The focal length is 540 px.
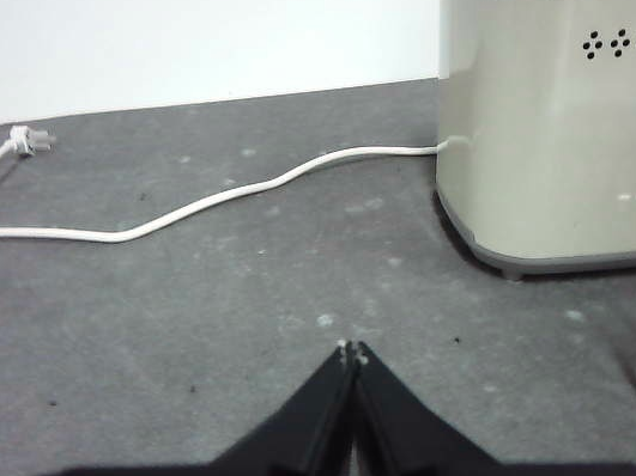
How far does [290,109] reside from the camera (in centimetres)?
67.7

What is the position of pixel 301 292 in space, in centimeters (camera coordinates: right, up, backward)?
(-1.1, -3.6, -35.6)

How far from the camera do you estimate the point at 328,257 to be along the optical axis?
1.270ft

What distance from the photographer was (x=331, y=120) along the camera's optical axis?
24.82 inches

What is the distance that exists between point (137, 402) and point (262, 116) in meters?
0.441

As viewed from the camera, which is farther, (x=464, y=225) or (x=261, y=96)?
(x=261, y=96)

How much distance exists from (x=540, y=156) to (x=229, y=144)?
1.247 feet

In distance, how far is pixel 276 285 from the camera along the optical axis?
367mm

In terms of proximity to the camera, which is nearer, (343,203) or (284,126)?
(343,203)

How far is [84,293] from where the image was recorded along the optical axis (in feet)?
1.255

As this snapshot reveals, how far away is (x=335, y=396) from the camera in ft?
0.332

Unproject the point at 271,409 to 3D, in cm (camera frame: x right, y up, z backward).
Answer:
(-2.3, -8.7, -27.5)

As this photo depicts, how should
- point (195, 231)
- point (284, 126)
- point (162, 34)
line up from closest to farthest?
point (195, 231) → point (284, 126) → point (162, 34)

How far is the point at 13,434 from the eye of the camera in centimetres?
28.2

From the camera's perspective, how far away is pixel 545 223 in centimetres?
30.8

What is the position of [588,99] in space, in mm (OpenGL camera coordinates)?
(135, 69, -267)

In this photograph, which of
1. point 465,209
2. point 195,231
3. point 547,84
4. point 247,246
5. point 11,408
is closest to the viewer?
point 547,84

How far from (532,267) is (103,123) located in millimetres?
561

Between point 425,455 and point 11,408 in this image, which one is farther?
point 11,408

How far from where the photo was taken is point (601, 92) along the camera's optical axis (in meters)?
0.265

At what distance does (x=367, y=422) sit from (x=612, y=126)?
24.4 cm

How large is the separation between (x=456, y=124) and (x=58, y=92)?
0.575 meters

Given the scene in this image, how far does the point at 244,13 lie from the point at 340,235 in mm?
407
